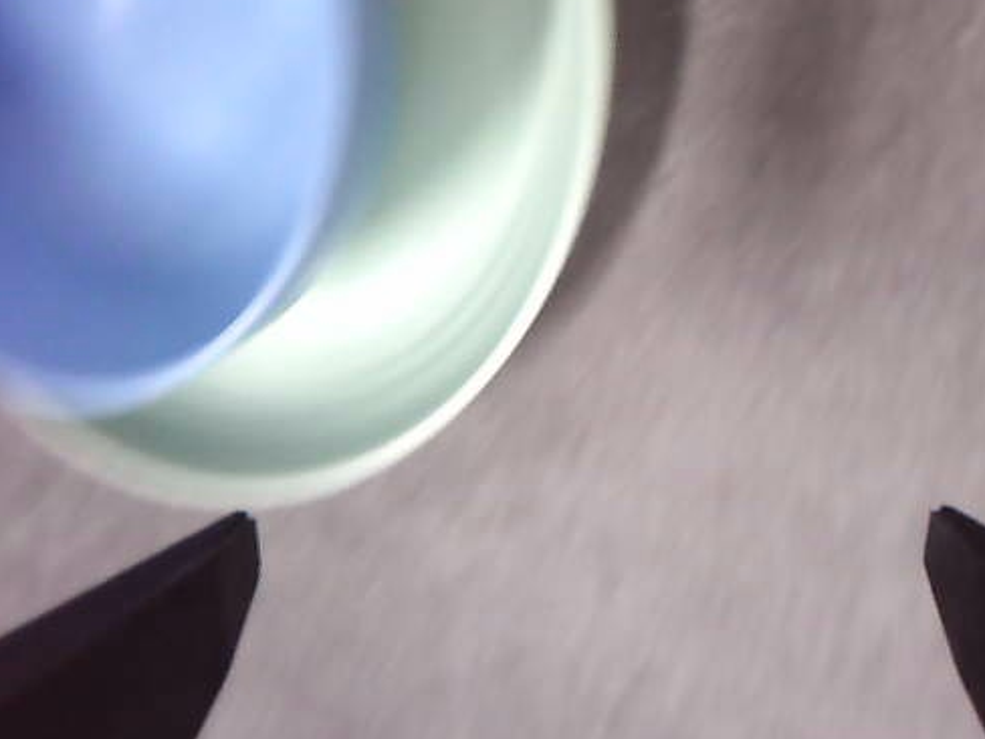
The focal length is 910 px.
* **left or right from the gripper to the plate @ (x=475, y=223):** left
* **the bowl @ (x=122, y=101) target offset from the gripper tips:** 12.3cm to the left, then 3.9cm up, then 13.9cm forward
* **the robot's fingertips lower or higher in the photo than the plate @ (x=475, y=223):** lower
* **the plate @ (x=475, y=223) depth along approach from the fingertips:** 10.9cm
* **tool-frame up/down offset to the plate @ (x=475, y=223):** 1.5cm up
